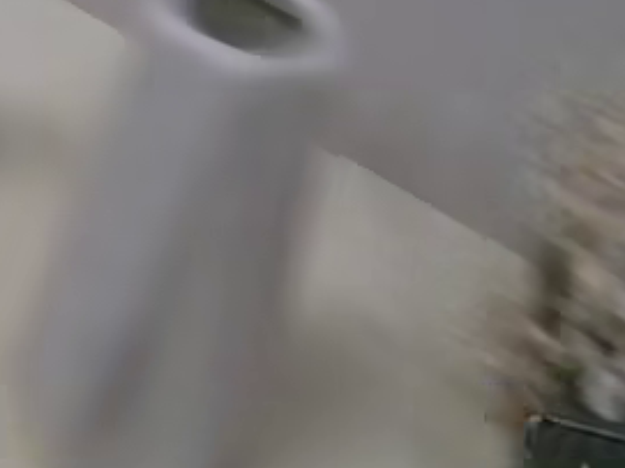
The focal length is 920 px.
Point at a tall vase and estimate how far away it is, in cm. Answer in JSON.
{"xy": [153, 346], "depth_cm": 23.6}
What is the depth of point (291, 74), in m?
0.190
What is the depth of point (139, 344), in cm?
23.6
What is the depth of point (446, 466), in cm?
31.8
